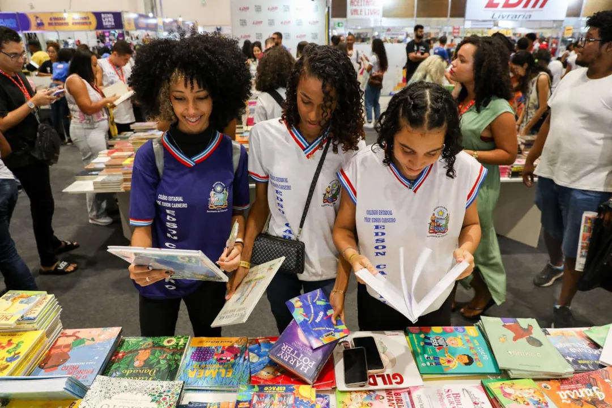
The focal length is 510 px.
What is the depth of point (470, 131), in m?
2.481
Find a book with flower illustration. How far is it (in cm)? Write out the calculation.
Position in the image: (147, 358)
Edges: (106, 366), (184, 352)
Apparent size = √((184 - 106)² + (366 - 352)²) = 79 px
True size ≈ 24.6 cm
Depth = focal length · true size / apparent size = 510 · 24.6 / 79 = 158.8 cm
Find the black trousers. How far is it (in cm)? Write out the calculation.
Position in the image: (39, 208)
Edges: (32, 159), (51, 266)
Apparent size = √((51 - 32)² + (266 - 159)²) = 109 px
True size ≈ 70.5 cm
Depth = focal length · true size / apparent size = 510 · 70.5 / 109 = 329.9 cm
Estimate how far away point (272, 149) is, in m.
1.729
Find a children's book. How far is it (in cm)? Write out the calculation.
Position in the image: (173, 262)
Edges: (109, 248), (226, 275)
Apparent size = √((226 - 109)² + (275 - 248)²) = 120 px
True size ≈ 34.5 cm
Depth = focal length · true size / apparent size = 510 · 34.5 / 120 = 146.6 cm
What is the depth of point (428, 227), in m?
1.618
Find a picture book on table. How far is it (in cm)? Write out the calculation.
Position in the image: (451, 351)
Edges: (410, 341), (494, 359)
Apparent size = √((494 - 410)² + (359 - 341)²) = 86 px
True size ≈ 27.0 cm
Depth = focal length · true size / apparent size = 510 · 27.0 / 86 = 160.1 cm
